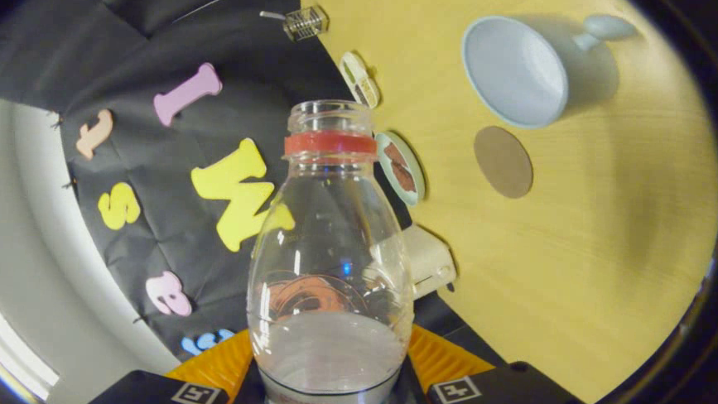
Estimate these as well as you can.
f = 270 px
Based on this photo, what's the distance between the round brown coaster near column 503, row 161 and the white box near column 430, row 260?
about 33.7 centimeters

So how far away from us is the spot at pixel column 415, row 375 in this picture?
about 7.7 centimeters

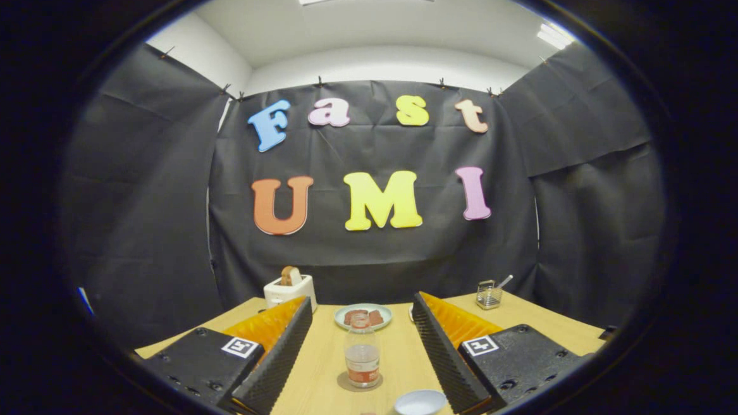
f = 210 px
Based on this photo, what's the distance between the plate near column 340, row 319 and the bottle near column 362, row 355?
about 37.6 centimeters

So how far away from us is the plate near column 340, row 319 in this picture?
about 57.1 centimeters

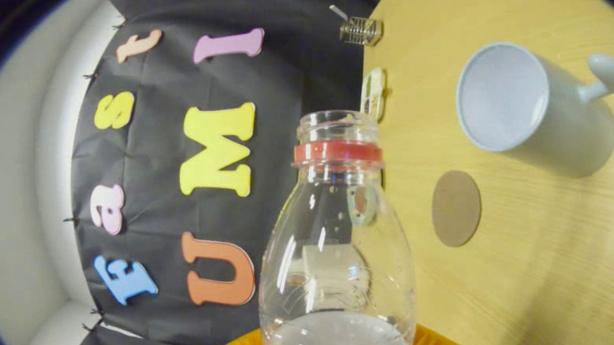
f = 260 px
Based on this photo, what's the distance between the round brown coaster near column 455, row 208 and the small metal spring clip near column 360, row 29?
about 56.5 centimeters

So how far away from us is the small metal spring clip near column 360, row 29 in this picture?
about 55.7 centimeters

